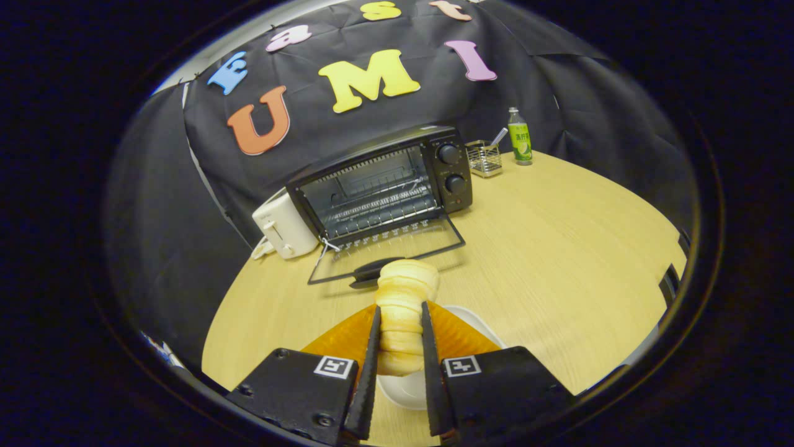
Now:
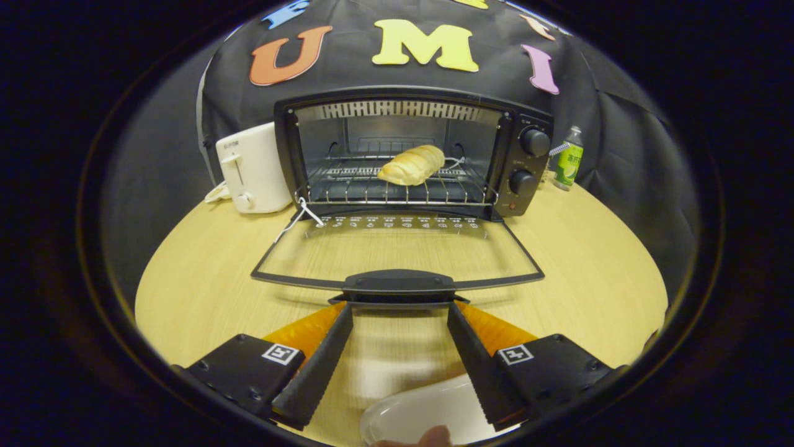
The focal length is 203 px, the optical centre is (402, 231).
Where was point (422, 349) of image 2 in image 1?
hidden
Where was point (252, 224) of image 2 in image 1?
[295, 264]
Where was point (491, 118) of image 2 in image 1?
[416, 149]
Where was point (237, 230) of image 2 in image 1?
[287, 269]
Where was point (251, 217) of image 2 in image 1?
[294, 260]
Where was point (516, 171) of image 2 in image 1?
[446, 178]
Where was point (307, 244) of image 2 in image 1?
[335, 265]
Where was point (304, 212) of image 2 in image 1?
[327, 246]
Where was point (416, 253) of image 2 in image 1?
[400, 251]
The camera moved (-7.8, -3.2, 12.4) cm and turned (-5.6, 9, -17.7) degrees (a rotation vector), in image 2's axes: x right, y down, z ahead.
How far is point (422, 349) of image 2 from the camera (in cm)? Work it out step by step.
Same point in image 1: hidden, so can't triangulate
Depth by eye ≈ 13.0 cm
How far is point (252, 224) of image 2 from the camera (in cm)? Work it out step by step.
Same point in image 1: (295, 264)
Lens distortion: too large to triangulate
Depth by eye ≈ 25.8 cm
